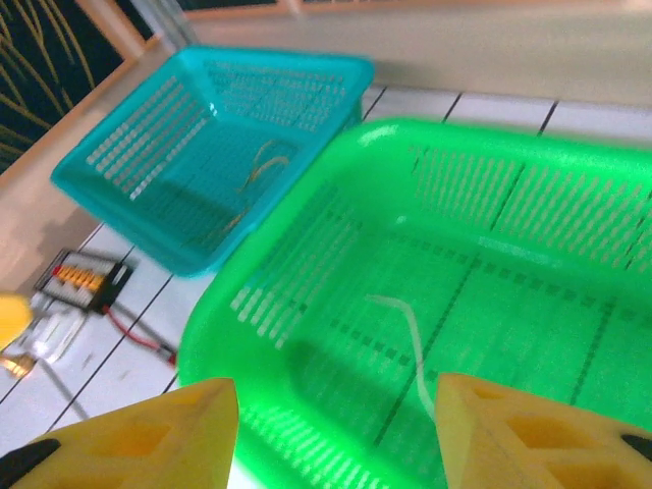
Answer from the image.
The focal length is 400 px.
farther target (pixel (251, 230), the small connector board located at (87, 281)) = The small connector board located at (87, 281).
extra depth of pixel (222, 185) over pixel (54, 427) = 111 millimetres.
larger camera distance pixel (198, 166) or pixel (321, 448) = Pixel (198, 166).
range to pixel (57, 378) = 444 millimetres.
pixel (50, 258) depth estimate = 618 millimetres.
